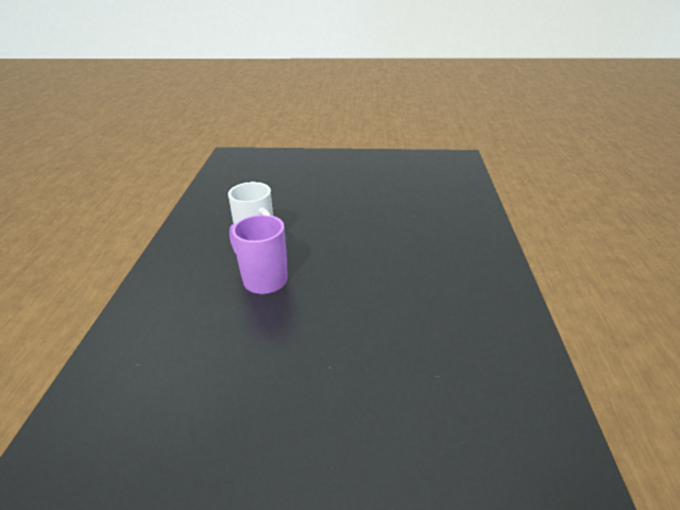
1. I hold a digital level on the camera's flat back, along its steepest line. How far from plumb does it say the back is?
36°
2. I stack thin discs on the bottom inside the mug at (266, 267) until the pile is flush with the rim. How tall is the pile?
9.7 cm
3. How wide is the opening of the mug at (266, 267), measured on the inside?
7.0 cm
